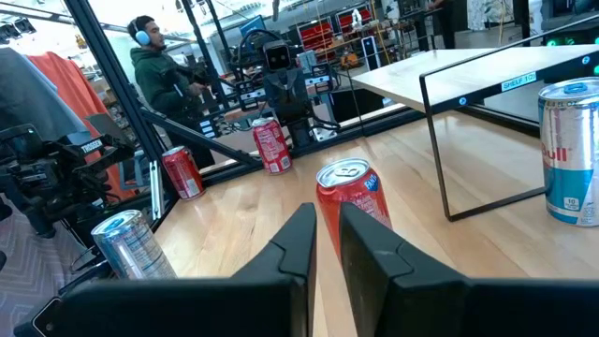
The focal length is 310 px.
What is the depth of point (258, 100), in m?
0.61
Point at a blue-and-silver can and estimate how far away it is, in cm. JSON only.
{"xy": [568, 98], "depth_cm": 25.9}
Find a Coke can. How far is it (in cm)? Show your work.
Position in the image: (269, 139)
Edges: (262, 118), (280, 172)
Apparent span = √((280 - 262)² + (172 - 118)²) = 57 px
Real span ≈ 12.6 cm
Depth = focal length × real span / apparent span = 310 × 12.6 / 57 = 68.5 cm
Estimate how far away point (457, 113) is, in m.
0.70
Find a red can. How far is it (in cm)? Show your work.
Position in the image: (178, 159)
Edges: (173, 149), (194, 197)
Apparent span = √((194 - 173)² + (197 - 149)²) = 52 px
Real span ≈ 12.3 cm
Depth = focal length × real span / apparent span = 310 × 12.3 / 52 = 73.3 cm
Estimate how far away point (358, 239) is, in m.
0.08
